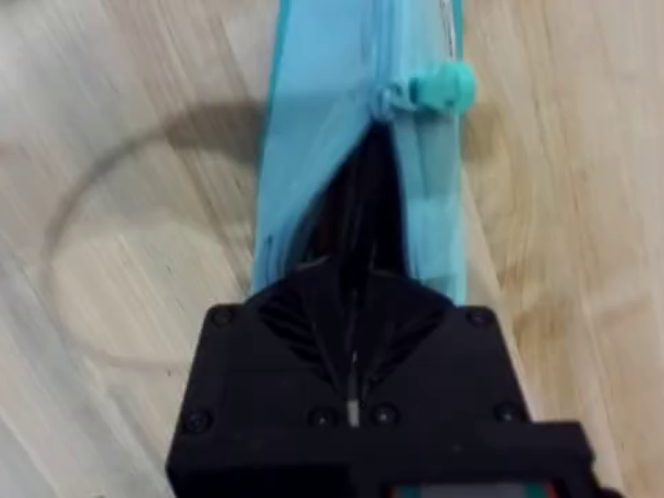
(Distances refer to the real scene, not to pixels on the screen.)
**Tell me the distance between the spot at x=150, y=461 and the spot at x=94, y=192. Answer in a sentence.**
My estimate is 0.159 meters.

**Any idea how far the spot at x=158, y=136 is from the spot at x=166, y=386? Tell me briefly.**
Around 0.137 meters.

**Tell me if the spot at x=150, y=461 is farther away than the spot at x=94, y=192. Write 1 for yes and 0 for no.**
1

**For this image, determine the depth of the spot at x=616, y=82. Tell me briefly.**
Somewhere near 0.268 meters.

